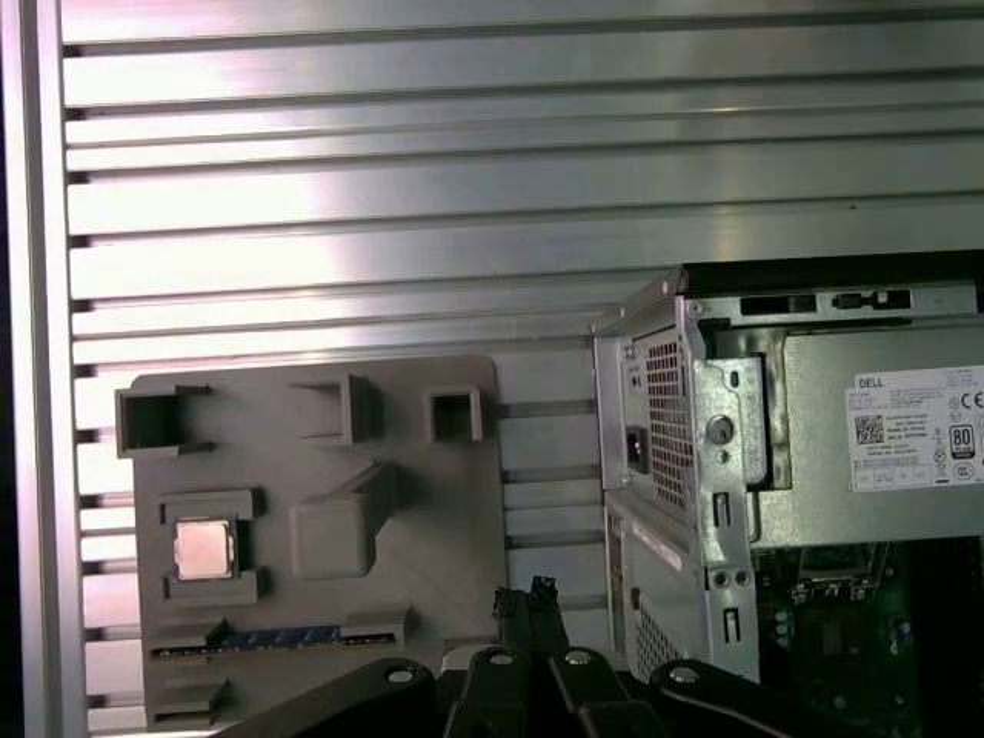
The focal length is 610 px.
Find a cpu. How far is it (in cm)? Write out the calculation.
Pixel: (205, 548)
Opposite edges: (174, 550), (236, 550)
Size in pixels = 236 - 174 = 62 px
Real size: about 3.5 cm
Distance = focal length * real size / size in pixels = 610 * 3.5 / 62 = 34.4 cm
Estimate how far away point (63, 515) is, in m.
0.368
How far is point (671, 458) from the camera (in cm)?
27.8
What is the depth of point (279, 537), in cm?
36.3
